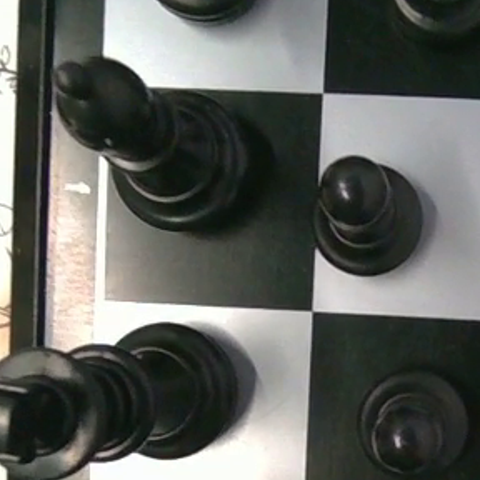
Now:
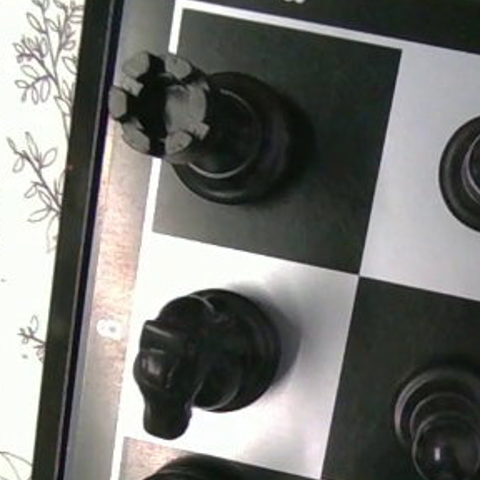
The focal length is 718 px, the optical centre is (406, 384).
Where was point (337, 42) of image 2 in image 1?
out of view
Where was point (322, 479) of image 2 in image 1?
[323, 90]
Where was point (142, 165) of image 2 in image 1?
out of view
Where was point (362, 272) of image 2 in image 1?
out of view
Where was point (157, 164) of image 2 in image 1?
out of view
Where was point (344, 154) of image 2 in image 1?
out of view
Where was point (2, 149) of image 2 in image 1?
out of view
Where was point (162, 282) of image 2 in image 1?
out of view
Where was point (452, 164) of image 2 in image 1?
out of view
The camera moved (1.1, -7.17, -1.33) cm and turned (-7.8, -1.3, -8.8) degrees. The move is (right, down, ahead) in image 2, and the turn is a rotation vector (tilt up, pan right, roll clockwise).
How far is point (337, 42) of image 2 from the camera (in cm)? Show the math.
Same point in image 1: out of view, so can't triangulate
Depth by eye ≈ 9.9 cm
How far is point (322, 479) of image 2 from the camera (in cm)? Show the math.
Same point in image 1: (323, 90)
Lens distortion: small
With the camera's turn undone = (323, 90) rotated by (7.8, 1.3, 8.8) degrees = (391, -40)
Disparity in y = -40 - 479 = -519 px
Pixels from centre = -40 - 384 = -424 px
Depth = (focal length × move down - pixels from centre × move ahead) / disparity = (718 × (-7.17) - (-424) × (-1.33)) / (-519) = (-5148.06 - 563.92) / (-519) = -5711.98 / (-519) = 11.0 cm
